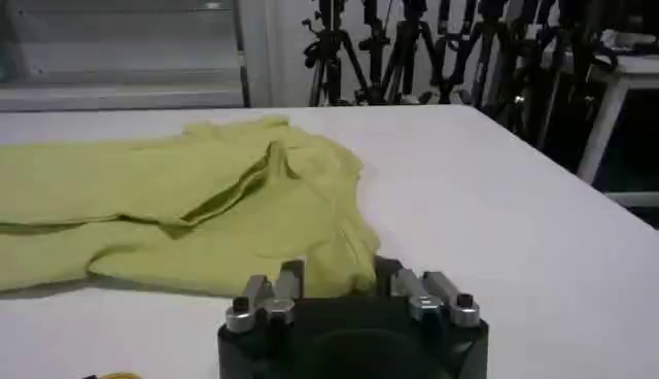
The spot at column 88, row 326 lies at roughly 196 millimeters from the camera.
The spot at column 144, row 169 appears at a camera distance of 376 millimeters.
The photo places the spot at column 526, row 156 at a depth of 407 millimeters.
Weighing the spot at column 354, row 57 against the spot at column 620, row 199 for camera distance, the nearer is the spot at column 354, row 57.
